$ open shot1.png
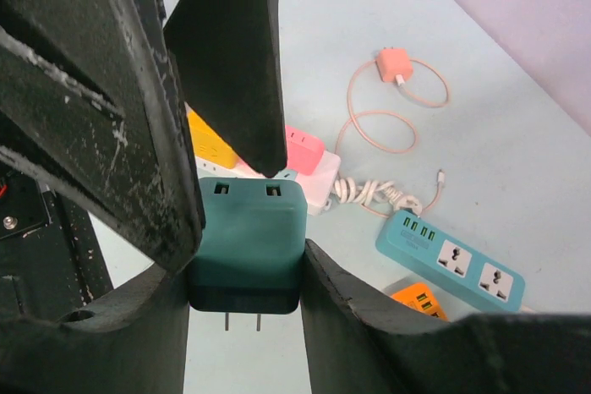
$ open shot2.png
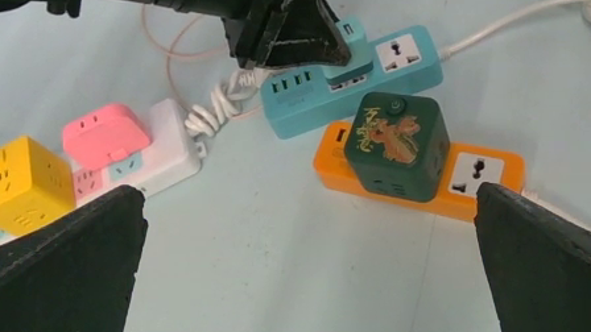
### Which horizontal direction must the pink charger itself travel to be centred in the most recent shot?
right

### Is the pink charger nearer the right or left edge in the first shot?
right

